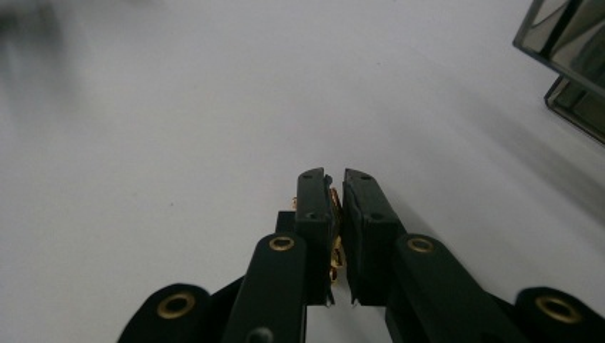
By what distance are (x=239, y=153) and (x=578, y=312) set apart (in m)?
0.133

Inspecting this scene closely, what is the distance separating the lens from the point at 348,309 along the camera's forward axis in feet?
0.366

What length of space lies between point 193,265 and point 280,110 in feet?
0.279

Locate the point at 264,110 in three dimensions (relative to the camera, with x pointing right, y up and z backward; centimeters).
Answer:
(-2.0, 3.2, -16.4)

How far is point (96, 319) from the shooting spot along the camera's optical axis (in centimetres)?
12.9

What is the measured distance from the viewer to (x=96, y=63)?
21.5cm

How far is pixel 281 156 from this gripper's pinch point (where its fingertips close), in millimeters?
43

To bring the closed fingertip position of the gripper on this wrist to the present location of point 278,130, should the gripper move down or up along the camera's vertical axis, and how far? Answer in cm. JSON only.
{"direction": "up", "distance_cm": 2.7}

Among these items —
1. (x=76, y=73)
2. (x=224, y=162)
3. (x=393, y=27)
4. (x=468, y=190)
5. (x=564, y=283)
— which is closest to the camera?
(x=564, y=283)

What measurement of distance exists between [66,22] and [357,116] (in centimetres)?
25.8

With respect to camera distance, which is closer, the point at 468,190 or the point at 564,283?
the point at 564,283

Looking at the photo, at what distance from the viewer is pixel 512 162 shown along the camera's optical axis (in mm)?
125

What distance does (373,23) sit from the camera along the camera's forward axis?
0.179 meters

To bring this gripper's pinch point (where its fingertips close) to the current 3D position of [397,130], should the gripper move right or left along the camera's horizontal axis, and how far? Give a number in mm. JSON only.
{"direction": "right", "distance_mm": 35}

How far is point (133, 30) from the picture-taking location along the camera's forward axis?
226 mm

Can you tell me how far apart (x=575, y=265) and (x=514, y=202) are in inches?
1.05

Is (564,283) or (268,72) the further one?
(268,72)

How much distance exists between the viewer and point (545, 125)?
12.9cm

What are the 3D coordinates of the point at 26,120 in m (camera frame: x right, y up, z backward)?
(-0.179, 0.033, -0.200)

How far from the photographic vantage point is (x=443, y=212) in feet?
0.398

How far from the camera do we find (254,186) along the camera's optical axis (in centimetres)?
14.4

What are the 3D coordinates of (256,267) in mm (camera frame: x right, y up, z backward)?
(-9, -19, -61)

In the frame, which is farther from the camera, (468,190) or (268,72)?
(268,72)

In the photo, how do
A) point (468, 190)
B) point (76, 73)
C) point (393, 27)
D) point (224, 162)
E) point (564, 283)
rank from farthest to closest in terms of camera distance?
1. point (76, 73)
2. point (393, 27)
3. point (224, 162)
4. point (468, 190)
5. point (564, 283)

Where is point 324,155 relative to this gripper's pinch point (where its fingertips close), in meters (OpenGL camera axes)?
(0.002, 0.014, -0.032)

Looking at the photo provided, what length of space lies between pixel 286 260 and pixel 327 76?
0.127m

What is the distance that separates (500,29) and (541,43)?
0.120m
